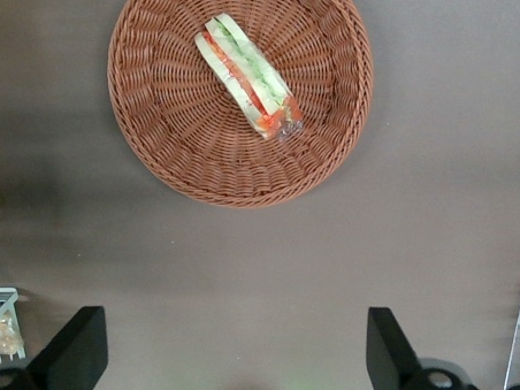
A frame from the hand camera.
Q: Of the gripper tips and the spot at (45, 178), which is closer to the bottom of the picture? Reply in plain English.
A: The gripper tips are nearer the bottom of the picture than the spot at (45, 178).
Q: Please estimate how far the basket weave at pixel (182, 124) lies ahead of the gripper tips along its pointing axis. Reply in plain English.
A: The approach depth from the fingertips to the basket weave is about 402 millimeters.
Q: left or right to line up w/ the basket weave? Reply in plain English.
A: Relative to my fingers, the basket weave is on my left.
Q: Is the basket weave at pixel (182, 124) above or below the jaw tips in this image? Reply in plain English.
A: The basket weave at pixel (182, 124) appears above the jaw tips in the image.
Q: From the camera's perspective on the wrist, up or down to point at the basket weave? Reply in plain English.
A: For pointing at the basket weave, the required shift in the wrist image is up.
